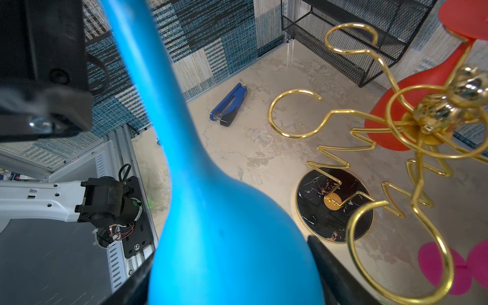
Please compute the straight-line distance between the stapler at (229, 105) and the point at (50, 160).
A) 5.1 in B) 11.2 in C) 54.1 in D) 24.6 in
D)
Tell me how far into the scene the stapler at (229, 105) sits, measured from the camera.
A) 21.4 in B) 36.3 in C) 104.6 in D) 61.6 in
A)
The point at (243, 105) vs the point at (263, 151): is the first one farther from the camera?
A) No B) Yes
B)
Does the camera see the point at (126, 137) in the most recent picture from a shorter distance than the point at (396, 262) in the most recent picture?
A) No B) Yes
A)
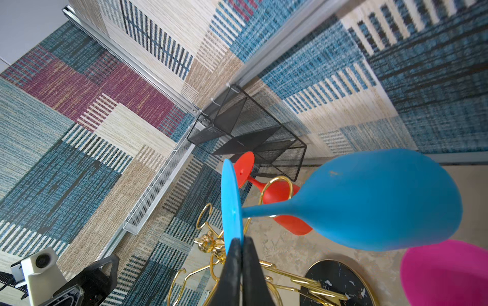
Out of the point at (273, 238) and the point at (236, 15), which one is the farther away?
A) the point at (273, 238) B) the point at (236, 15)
A)
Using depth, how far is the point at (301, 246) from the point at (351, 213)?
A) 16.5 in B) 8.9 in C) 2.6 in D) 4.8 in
A)
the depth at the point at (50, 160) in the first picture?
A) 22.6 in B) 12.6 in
A)
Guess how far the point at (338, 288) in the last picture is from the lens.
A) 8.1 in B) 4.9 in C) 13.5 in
C)
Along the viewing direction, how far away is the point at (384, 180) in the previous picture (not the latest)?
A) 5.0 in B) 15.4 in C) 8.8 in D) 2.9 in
B)
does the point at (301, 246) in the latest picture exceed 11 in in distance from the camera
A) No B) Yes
B)
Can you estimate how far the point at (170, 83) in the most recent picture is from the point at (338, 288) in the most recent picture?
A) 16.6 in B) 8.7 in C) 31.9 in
C)
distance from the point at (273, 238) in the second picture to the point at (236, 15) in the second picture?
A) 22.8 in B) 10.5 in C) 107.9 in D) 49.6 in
A)
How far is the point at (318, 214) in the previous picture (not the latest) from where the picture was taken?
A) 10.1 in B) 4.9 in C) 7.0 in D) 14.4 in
D)
